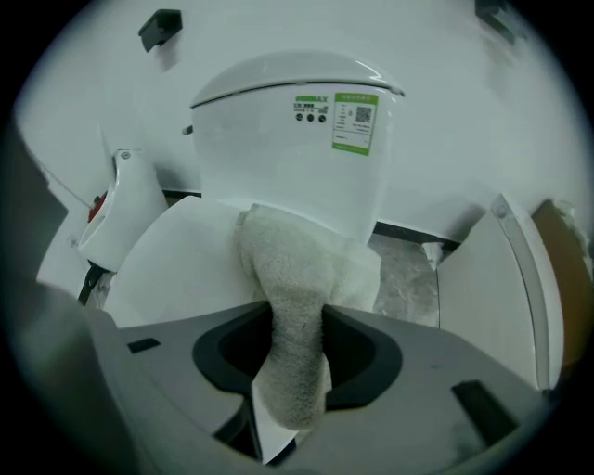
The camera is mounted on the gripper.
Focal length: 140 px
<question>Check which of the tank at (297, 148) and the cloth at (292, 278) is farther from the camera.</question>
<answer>Probably the tank.</answer>
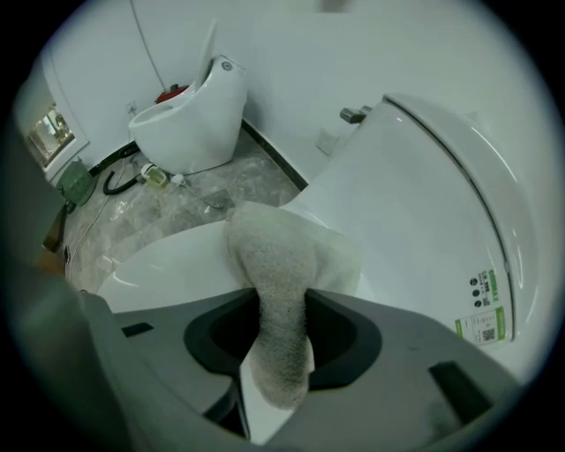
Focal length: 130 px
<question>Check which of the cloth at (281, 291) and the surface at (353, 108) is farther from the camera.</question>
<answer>Probably the surface at (353, 108).</answer>
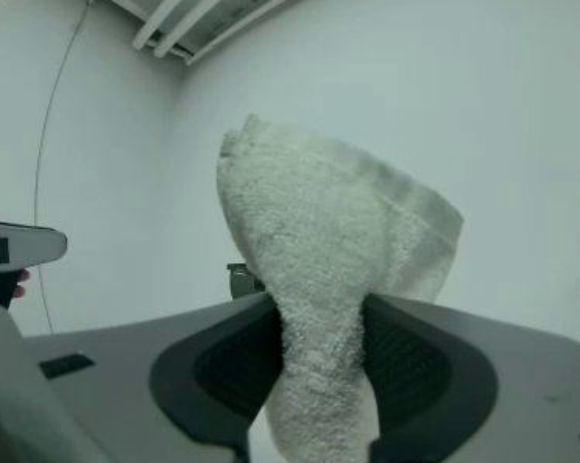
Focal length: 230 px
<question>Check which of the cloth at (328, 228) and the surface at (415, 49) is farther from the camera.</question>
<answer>Probably the surface at (415, 49).</answer>
